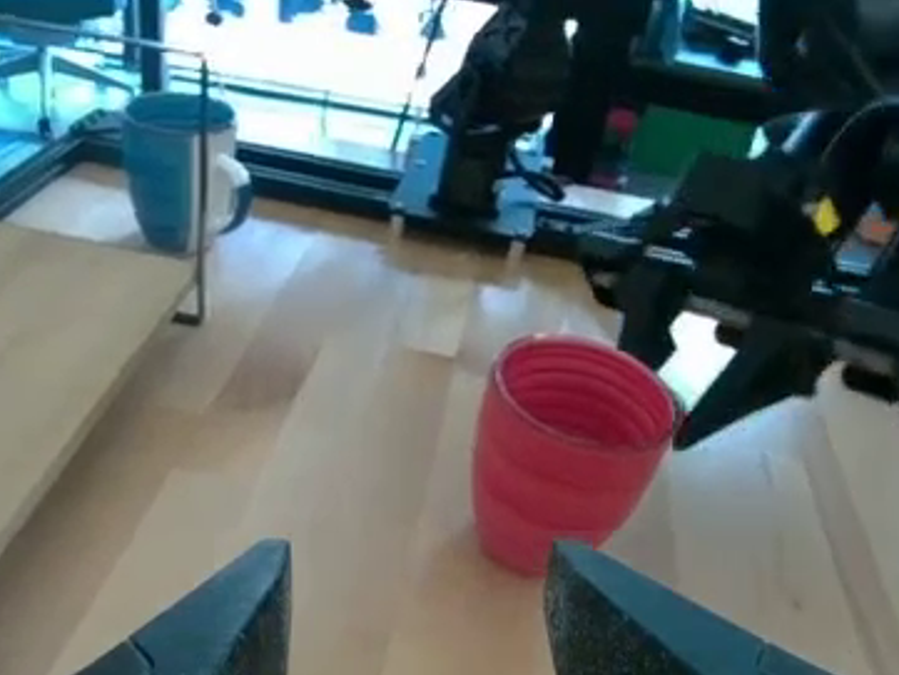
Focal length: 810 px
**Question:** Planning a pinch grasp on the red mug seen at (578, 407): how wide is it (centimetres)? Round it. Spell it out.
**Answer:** Eight centimetres

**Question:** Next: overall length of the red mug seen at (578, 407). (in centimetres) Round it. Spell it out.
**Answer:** Twelve centimetres

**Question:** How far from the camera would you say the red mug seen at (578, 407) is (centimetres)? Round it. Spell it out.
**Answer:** Forty-two centimetres

